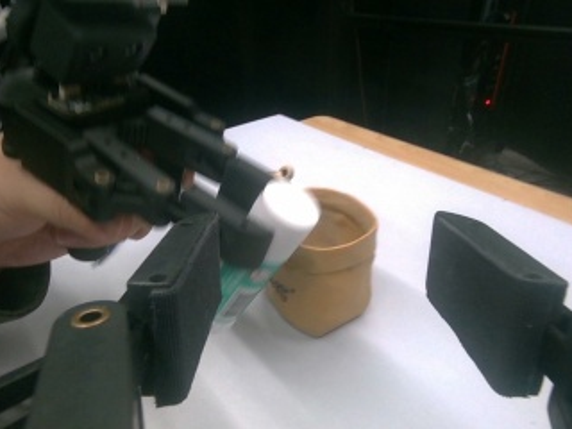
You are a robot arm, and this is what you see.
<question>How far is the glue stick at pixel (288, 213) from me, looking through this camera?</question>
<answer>It's roughly 0.161 metres from the lens.</answer>
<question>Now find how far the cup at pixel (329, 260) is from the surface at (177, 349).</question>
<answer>It comes to 0.170 metres.</answer>
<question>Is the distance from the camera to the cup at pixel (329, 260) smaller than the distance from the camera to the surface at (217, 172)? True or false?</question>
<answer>false</answer>
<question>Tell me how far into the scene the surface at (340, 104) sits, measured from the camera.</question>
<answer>About 1.555 metres from the camera.</answer>
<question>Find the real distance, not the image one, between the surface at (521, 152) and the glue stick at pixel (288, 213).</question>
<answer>Roughly 2.092 metres.</answer>
